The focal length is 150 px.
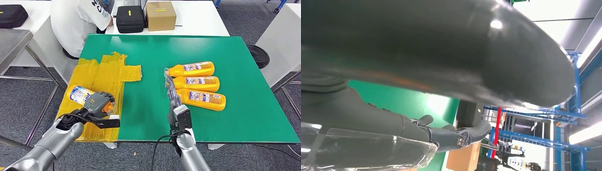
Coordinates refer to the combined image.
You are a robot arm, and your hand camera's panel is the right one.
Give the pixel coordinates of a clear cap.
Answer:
(364, 151)

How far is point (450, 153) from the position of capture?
835mm

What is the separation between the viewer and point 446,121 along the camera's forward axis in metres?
0.732
